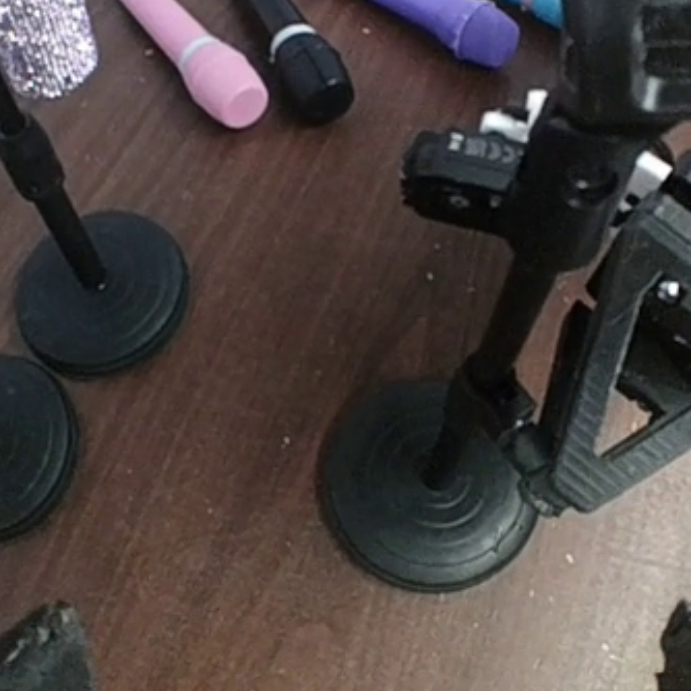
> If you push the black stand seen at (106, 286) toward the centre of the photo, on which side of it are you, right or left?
Left.
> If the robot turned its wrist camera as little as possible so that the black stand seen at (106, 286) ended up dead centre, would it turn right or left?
Left.
